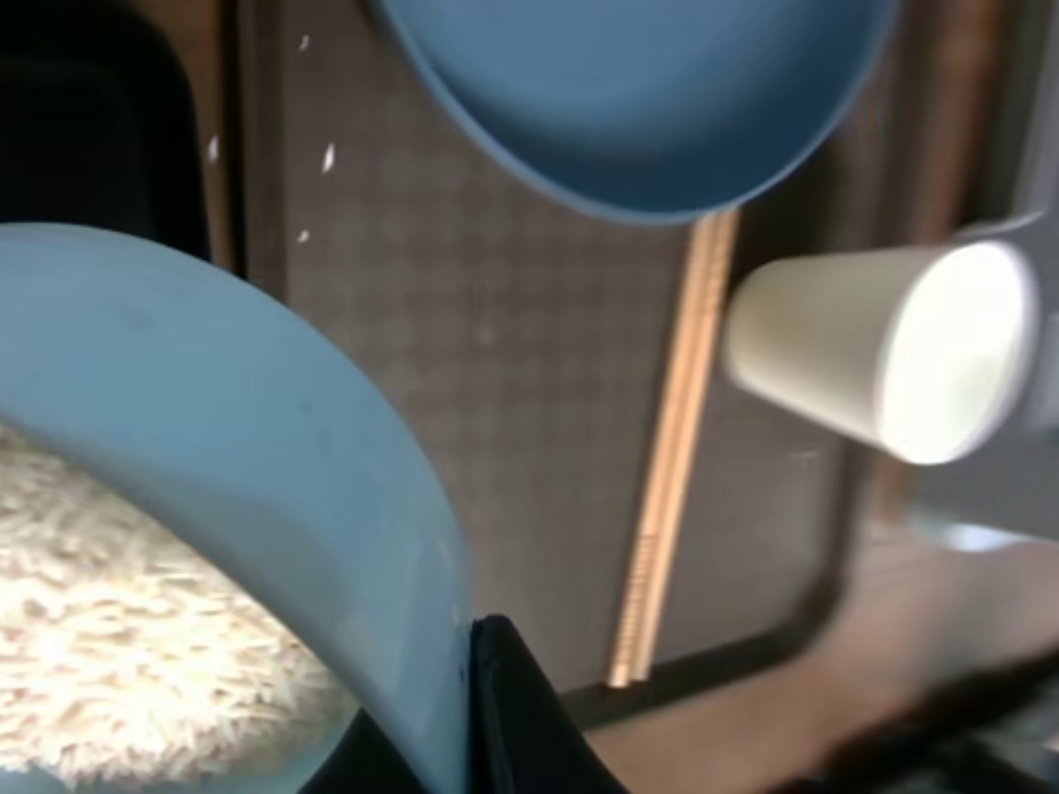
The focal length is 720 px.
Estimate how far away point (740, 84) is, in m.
0.260
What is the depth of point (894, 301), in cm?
23.0
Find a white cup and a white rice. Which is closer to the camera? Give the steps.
White cup: at (881, 338), depth ≈ 23.0 cm
White rice: at (34, 631), depth ≈ 10.4 cm
Compare the depths: 10.4 < 23.0
Closer: white rice
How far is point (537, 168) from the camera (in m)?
0.220
